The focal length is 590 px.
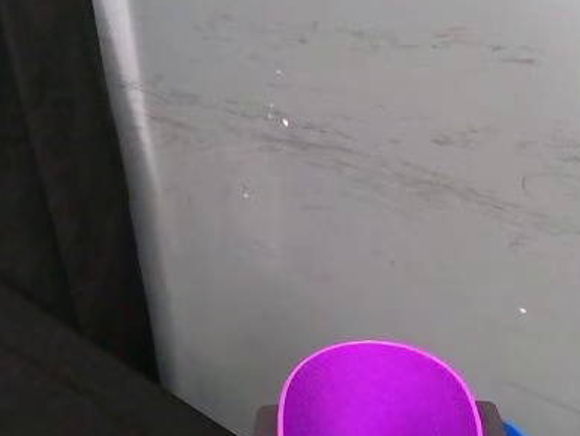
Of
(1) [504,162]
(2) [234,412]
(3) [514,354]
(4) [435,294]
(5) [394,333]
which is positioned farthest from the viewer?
(2) [234,412]

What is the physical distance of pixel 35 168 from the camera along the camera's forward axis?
31.87 inches

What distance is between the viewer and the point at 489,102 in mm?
525

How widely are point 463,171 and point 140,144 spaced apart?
580 mm

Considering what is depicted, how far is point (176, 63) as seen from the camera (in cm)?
84.5

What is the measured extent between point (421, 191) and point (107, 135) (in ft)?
1.613

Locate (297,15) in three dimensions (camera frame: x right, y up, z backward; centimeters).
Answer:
(0.9, 22.3, -65.8)

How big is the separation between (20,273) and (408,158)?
554 mm

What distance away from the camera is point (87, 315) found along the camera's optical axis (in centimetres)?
90.6

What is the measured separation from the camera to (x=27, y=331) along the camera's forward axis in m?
0.651

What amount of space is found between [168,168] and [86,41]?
0.216 metres

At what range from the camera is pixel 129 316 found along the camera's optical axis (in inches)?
38.36

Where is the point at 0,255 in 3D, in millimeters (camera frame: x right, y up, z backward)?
(-382, -50, -808)

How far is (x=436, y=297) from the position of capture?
0.634 meters

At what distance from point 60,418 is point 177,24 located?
531 mm

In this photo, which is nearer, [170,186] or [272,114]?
[272,114]

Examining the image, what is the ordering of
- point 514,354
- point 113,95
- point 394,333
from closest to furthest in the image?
point 514,354 < point 394,333 < point 113,95

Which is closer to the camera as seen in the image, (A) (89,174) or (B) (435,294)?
(B) (435,294)

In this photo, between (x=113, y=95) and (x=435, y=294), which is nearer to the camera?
(x=435, y=294)

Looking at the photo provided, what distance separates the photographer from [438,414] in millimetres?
159

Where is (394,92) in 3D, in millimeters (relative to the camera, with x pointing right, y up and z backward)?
(107, 127, -595)

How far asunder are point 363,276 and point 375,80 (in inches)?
9.20

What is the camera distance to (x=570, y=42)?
460 mm
